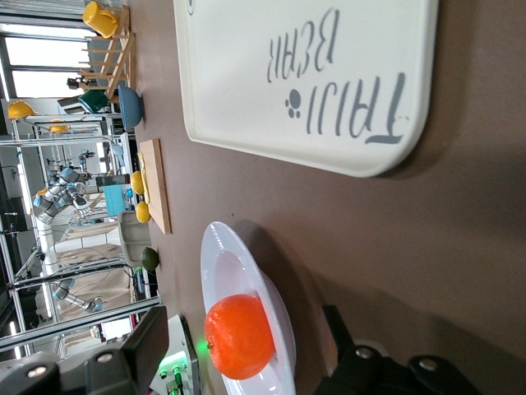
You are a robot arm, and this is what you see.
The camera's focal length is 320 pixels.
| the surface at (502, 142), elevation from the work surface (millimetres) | 0 |
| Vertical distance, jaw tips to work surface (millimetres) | 71 |
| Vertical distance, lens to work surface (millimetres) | 123 |
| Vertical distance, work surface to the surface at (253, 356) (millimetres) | 36 |
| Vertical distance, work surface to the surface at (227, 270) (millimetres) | 20 |
